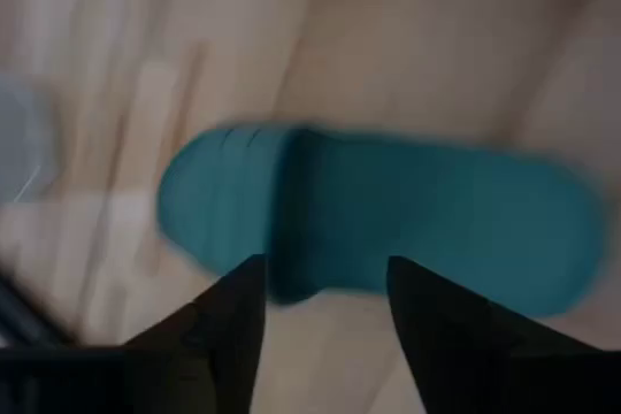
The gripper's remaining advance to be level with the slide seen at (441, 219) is 8.4 centimeters.
